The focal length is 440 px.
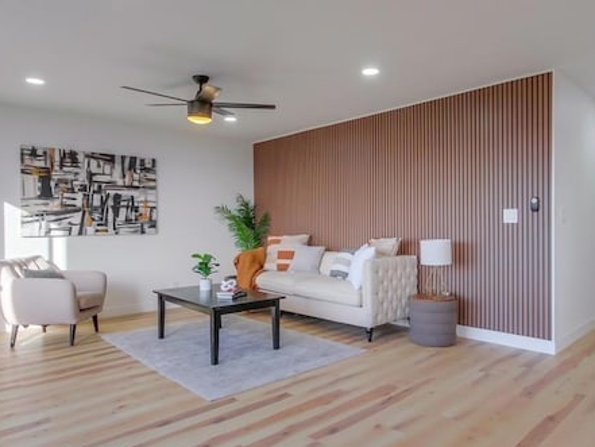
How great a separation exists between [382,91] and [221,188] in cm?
326

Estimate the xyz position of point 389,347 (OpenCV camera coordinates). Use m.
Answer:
(0.87, 1.17, 4.16)

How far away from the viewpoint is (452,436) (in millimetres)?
2415

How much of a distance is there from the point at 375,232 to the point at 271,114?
195 centimetres

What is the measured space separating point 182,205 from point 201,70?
2.89 meters

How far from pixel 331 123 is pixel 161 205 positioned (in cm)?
261

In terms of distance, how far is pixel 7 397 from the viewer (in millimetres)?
3046

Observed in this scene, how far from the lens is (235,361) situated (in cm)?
375

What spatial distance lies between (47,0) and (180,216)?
3.95 metres

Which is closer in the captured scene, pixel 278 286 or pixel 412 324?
pixel 412 324

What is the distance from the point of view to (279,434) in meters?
2.47

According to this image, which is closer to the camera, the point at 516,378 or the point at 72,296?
the point at 516,378

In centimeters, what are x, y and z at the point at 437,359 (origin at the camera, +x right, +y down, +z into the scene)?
(120, 117, 378)

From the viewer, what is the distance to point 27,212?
5142 millimetres

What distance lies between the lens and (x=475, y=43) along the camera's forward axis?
330cm

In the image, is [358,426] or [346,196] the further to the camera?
[346,196]

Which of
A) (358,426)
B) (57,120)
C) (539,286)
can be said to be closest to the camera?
(358,426)

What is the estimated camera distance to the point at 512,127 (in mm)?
4174

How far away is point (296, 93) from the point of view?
4618mm

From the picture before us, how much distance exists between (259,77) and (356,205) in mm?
2229

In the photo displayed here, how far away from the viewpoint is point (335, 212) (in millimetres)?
5967

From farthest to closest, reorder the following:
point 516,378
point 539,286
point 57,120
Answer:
point 57,120, point 539,286, point 516,378

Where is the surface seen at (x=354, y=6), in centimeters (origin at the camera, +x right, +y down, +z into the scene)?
(35, -134, 274)
